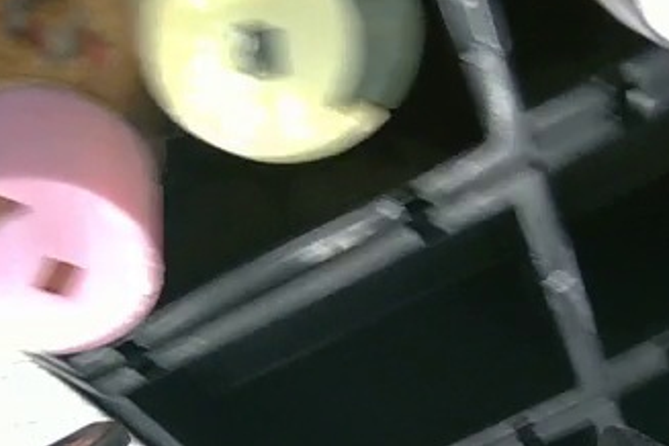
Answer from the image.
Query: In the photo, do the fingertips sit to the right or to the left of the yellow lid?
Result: right
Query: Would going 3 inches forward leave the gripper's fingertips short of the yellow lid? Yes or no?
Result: no
